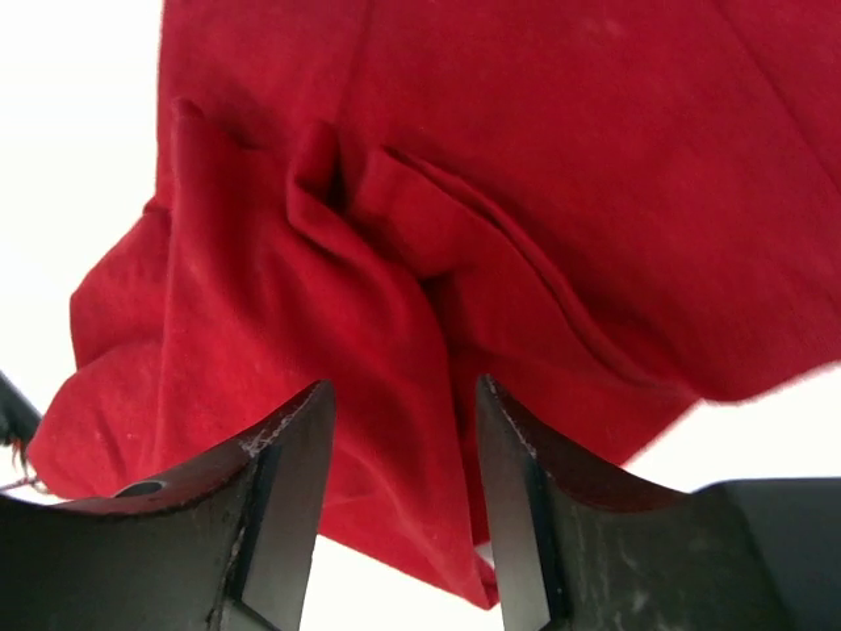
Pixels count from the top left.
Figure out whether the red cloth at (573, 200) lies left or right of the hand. Right.
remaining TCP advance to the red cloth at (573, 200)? 40 mm.
